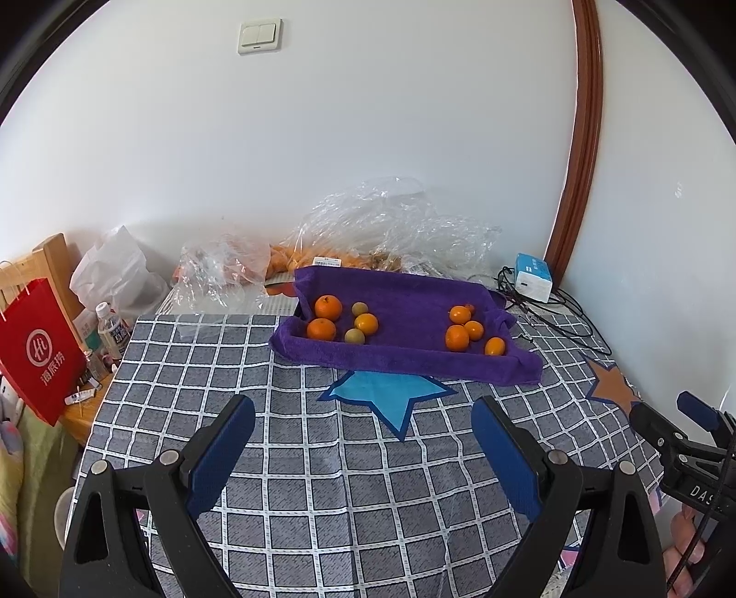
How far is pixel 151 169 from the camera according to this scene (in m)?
0.455

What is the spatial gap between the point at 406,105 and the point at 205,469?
653 millimetres

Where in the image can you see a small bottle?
[112,329]

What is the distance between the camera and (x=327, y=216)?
55.0 centimetres

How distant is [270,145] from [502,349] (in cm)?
58.0

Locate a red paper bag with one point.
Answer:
(39, 349)

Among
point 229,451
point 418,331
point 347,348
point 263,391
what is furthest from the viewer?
point 418,331

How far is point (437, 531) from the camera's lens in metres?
0.190

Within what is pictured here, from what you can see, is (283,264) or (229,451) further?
(283,264)

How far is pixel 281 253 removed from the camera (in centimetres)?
56.6

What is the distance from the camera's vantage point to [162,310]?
1.416 ft

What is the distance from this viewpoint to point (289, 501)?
20.6 centimetres

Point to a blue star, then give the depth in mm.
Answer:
[386,395], 328 mm

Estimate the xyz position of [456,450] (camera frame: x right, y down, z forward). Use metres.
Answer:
(0.097, 0.137, 0.263)

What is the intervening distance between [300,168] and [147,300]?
0.453 meters

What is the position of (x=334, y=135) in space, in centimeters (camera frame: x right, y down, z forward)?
(-6.2, -38.1, 49.5)

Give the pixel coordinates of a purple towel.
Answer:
(405,294)

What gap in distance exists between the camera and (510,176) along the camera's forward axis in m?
0.568

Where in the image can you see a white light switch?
(259, 35)

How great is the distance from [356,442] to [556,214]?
2.572 ft

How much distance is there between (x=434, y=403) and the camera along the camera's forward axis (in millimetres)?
320

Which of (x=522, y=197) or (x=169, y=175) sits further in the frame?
(x=522, y=197)
